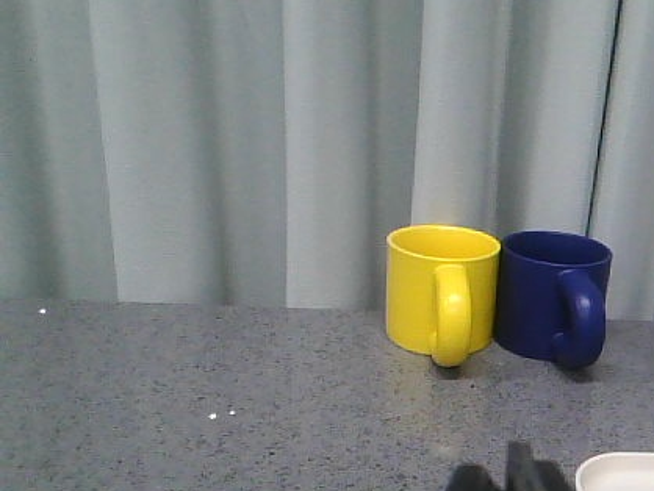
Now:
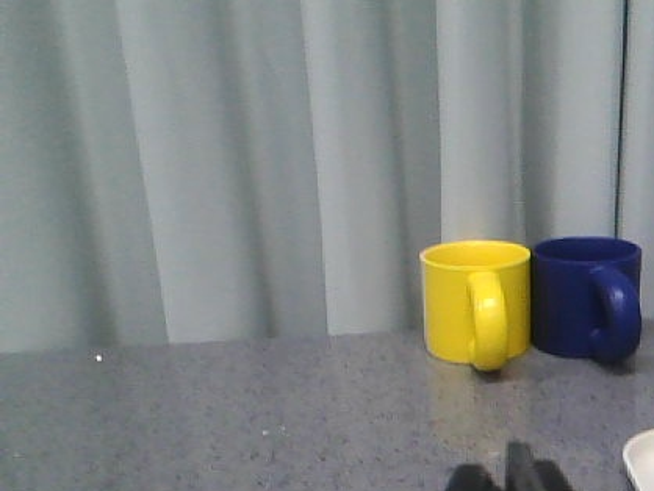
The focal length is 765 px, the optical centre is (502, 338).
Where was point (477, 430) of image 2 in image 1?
[432, 433]
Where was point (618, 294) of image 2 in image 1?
[585, 301]
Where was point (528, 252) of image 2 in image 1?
[497, 245]
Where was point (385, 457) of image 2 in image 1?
[335, 456]
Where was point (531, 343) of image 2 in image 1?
[493, 338]
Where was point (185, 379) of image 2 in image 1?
[132, 346]
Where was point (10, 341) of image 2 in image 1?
out of view
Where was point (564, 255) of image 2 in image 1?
[534, 254]
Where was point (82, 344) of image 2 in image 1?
[25, 295]
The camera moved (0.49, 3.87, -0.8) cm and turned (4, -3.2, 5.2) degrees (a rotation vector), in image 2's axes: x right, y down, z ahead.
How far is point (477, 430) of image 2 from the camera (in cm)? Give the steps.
Match in image 1: (432, 433)
Lens distortion: small
Corrected for the turn = (432, 433) rotated by (-4, 3.2, -5.2) degrees = (486, 491)
Shift in y = 491 - 430 = 61 px
Pixels from centre = 491 - 338 = 153 px
Depth = (focal length * move down - pixels from centre * move ahead) / shift = (765 * 3.87 - 153 * (-0.8)) / 61 = (2960.55 - (-122.4)) / 61 = 3082.95 / 61 = 50.5 cm
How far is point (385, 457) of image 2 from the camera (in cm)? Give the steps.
Match in image 1: (335, 456)
Lens distortion: small
Corrected for the turn = (335, 456) rotated by (-4, 3.2, -5.2) degrees = (391, 523)
Shift in y = 523 - 457 = 66 px
Pixels from centre = 523 - 338 = 185 px
Depth = (focal length * move down - pixels from centre * move ahead) / shift = (765 * 3.87 - 185 * (-0.8)) / 66 = (2960.55 - (-148)) / 66 = 3108.55 / 66 = 47.1 cm
